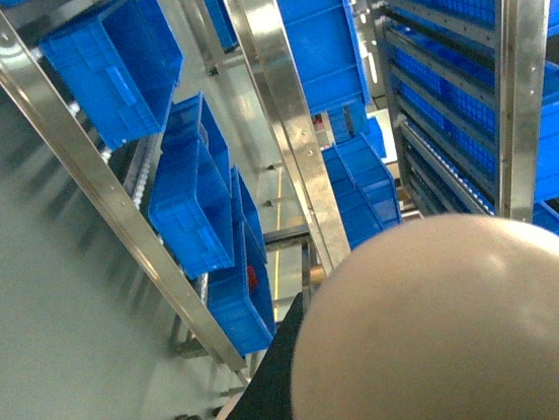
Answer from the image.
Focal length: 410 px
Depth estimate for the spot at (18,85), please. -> about 0.86 m
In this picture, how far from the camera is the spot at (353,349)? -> about 0.07 m
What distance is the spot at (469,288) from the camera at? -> about 0.06 m
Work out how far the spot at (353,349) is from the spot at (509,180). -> about 1.16 m
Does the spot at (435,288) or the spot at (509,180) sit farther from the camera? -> the spot at (509,180)
